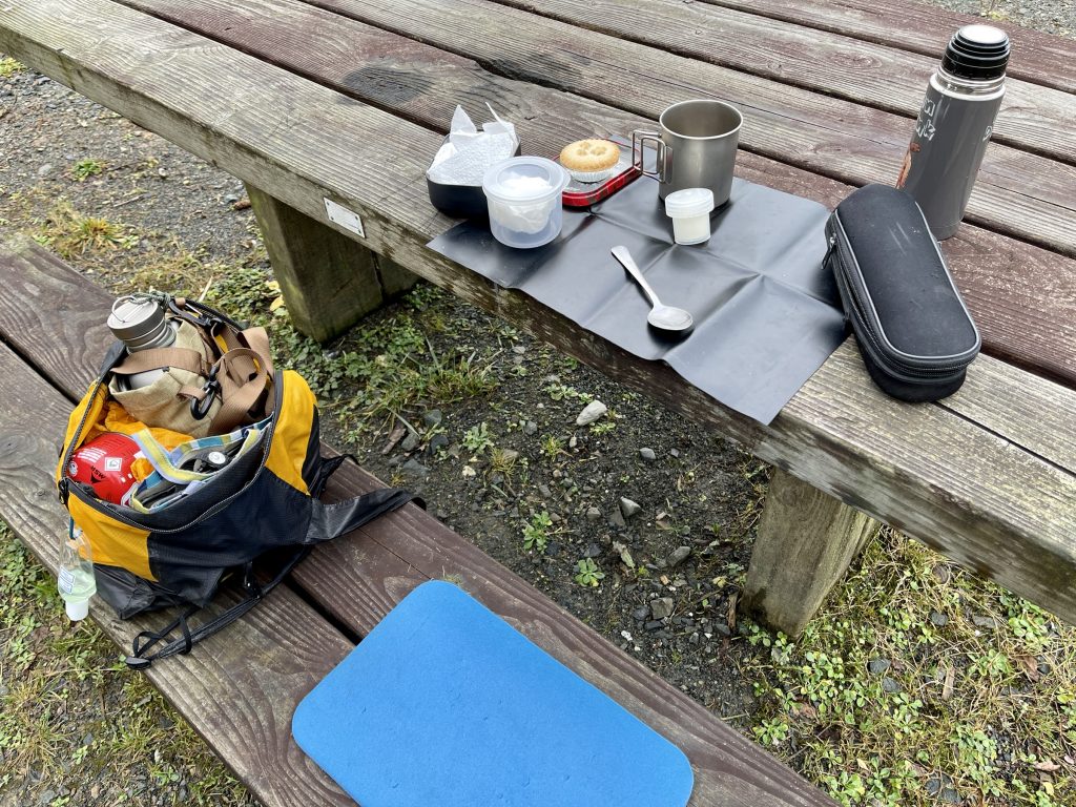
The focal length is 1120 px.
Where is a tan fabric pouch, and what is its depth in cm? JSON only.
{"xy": [170, 388], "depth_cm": 116.8}
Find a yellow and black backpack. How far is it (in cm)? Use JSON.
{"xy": [221, 502], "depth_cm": 110.5}
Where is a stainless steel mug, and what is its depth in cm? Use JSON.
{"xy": [692, 147], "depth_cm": 111.9}
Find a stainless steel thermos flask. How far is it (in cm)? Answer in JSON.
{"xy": [954, 126], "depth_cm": 101.7}
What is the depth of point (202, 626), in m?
1.129
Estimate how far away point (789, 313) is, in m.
1.055
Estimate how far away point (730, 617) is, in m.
1.534
